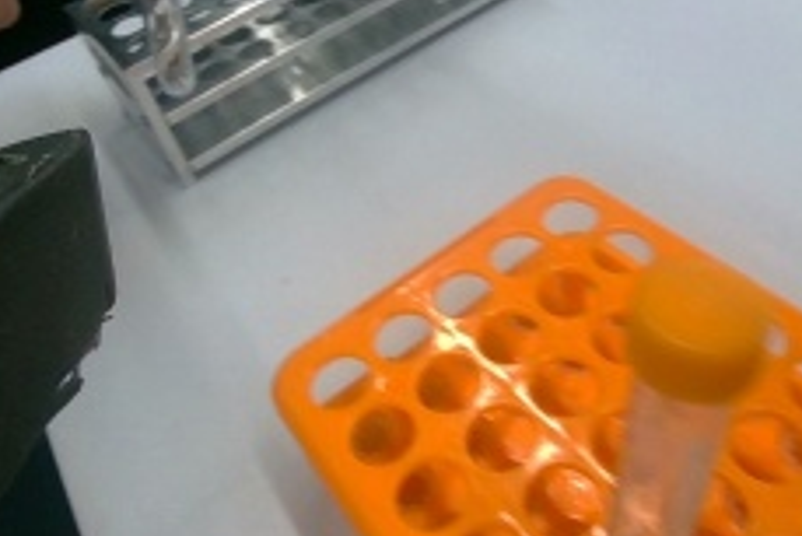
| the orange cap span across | 0.019 m. |
